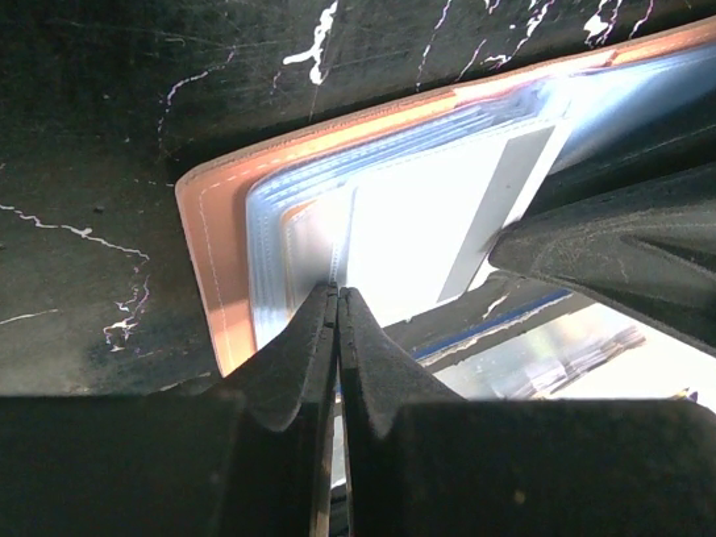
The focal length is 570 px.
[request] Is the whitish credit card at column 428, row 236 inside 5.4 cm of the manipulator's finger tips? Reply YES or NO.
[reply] YES.
